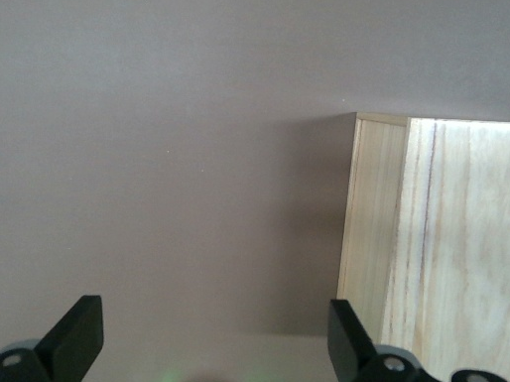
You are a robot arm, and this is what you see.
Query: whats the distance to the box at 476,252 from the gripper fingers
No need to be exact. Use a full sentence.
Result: Distance from the claw tips to the box at 476,252 is estimated at 16 inches.
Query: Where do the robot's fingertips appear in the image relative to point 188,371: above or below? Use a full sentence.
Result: In the image, the robot's fingertips are above point 188,371.
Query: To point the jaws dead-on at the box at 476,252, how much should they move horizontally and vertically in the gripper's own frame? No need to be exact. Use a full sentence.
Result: To center the box at 476,252 on the tool axis, the gripper moves 11 inches to the right and 2 inches down.
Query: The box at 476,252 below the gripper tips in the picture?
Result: No.
